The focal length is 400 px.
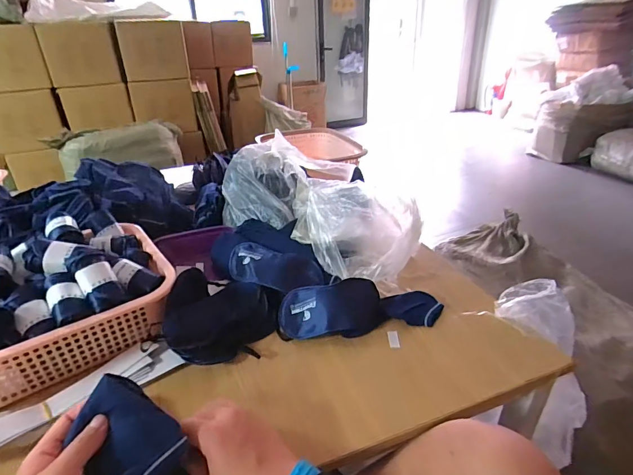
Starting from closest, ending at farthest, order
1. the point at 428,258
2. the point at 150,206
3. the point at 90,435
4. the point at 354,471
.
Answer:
the point at 90,435, the point at 354,471, the point at 428,258, the point at 150,206

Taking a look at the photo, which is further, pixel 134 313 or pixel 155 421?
pixel 134 313

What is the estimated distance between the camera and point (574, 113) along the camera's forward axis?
2.350 m

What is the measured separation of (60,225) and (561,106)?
8.883ft

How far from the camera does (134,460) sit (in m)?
0.366

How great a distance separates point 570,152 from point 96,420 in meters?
2.650

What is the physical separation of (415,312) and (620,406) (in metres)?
0.552

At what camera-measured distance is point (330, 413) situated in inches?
20.01

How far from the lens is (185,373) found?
1.847 ft

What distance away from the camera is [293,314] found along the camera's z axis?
2.082 ft

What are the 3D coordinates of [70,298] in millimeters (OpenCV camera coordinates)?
(-327, 80, 527)

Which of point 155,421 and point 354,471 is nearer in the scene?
point 155,421

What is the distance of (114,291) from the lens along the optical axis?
22.16 inches

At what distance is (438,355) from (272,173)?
45.9 cm

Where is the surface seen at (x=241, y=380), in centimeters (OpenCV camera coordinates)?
(-10.6, 20.1, 55.8)

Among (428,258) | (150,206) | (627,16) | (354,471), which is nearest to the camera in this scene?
(354,471)

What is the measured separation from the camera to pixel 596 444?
0.893 m

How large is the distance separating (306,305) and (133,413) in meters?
0.299

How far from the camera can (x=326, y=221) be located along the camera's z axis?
0.686 m

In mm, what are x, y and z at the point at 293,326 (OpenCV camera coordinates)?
(-37, 140, 627)

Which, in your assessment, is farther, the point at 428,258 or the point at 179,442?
the point at 428,258

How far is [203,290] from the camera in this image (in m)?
0.641

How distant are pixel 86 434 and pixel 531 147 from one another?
2.827 m
